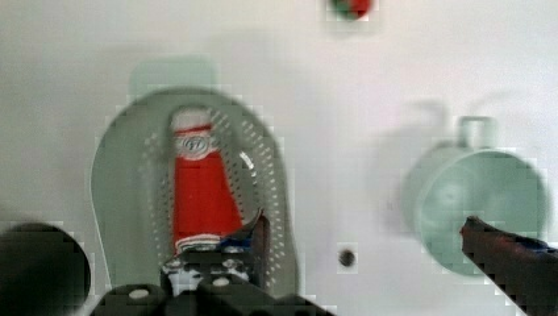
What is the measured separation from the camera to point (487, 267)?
0.500ft

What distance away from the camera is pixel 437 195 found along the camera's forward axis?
397mm

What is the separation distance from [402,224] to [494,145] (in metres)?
0.118

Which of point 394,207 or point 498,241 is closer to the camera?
point 498,241

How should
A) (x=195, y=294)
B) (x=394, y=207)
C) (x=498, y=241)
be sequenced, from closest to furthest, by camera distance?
1. (x=195, y=294)
2. (x=498, y=241)
3. (x=394, y=207)

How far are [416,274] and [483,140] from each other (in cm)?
14.6

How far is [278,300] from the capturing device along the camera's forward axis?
8.7 cm

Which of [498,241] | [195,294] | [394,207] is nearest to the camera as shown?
[195,294]

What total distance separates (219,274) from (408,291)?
337 millimetres

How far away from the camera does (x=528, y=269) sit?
4.98 inches

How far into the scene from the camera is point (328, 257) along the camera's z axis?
0.396 metres

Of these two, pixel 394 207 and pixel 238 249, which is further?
pixel 394 207

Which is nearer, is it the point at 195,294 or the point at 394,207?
the point at 195,294

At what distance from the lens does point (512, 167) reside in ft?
1.230

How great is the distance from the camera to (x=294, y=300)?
0.086 m

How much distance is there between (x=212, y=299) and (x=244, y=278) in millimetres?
13

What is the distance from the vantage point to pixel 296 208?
397 mm

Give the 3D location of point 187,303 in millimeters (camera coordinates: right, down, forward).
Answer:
(-24, 37, 101)

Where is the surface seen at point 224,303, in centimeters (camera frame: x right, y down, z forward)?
(-1.4, 3.4, 9.2)

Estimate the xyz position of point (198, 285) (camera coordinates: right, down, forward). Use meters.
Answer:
(-0.022, 0.034, 0.104)

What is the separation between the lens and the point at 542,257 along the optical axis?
0.122 metres

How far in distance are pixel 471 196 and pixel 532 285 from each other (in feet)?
0.952

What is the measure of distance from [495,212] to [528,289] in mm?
293
